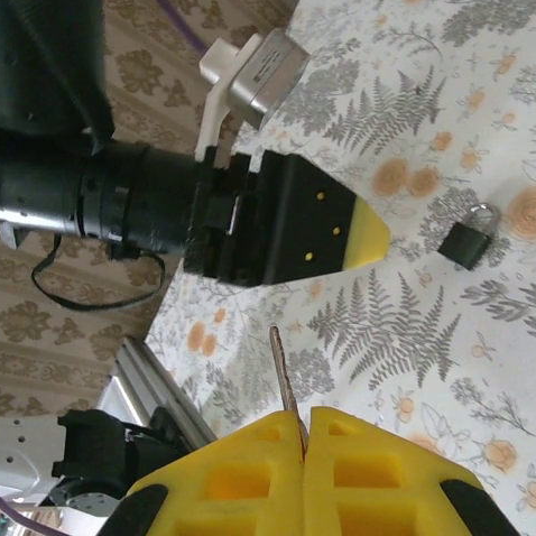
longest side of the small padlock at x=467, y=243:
0.053 m.
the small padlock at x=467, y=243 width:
0.031 m.
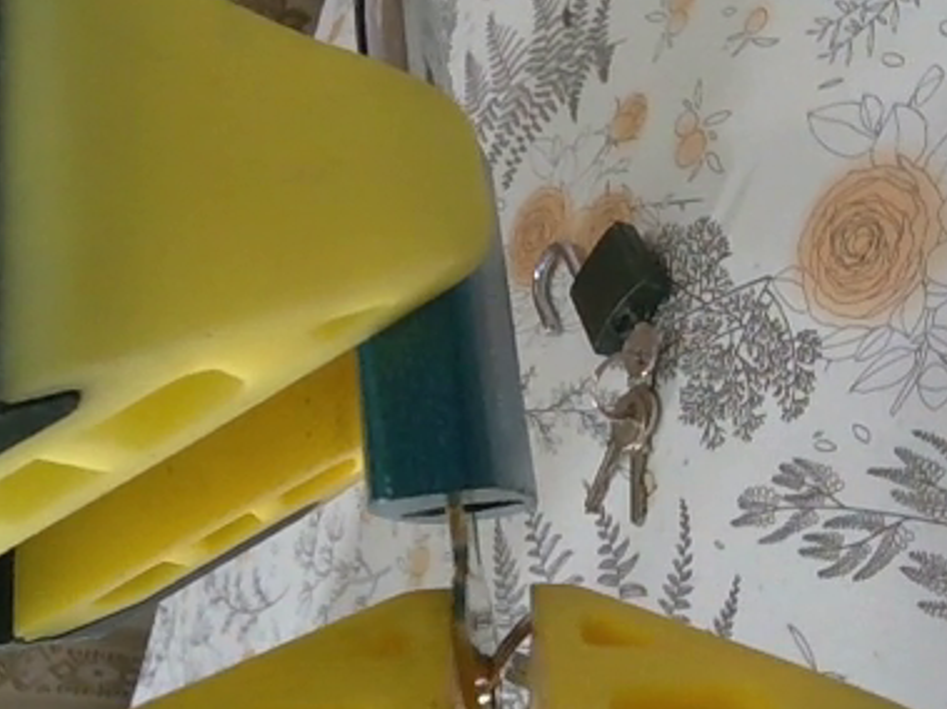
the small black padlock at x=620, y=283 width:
0.031 m.
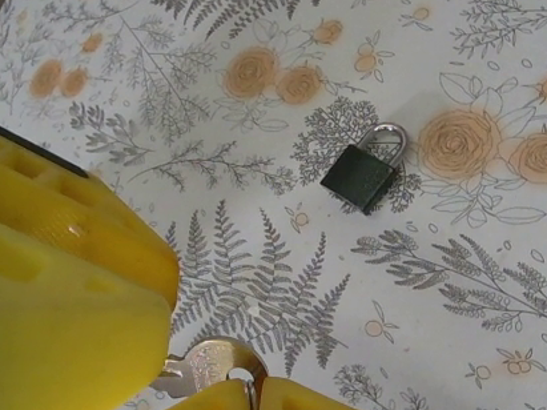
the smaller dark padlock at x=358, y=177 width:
0.030 m.
